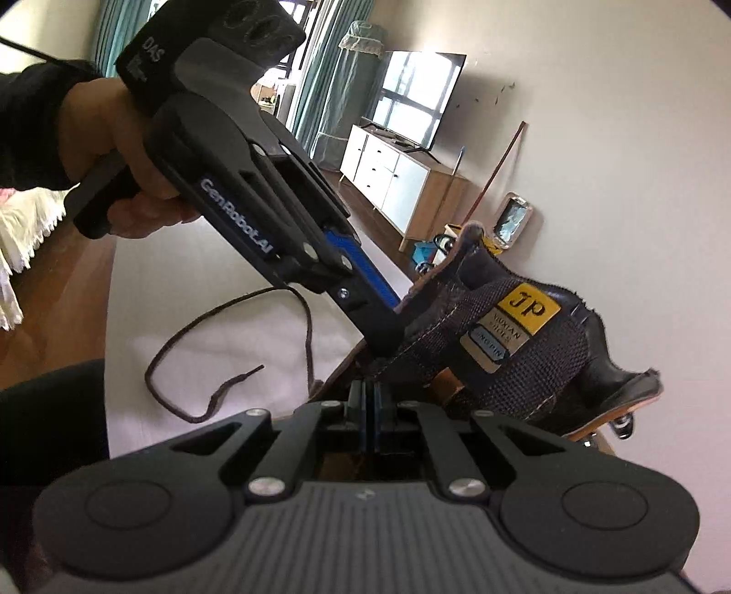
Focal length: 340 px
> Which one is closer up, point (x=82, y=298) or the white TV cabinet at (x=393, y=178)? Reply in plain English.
Point (x=82, y=298) is closer to the camera.
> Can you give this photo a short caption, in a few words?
Handheld grippers working on a dark shoe
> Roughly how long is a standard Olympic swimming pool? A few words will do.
50 metres long
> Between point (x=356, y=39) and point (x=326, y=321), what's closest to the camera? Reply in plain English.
Point (x=326, y=321).
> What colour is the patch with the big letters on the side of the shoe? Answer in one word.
Yellow
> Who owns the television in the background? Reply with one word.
Unknown
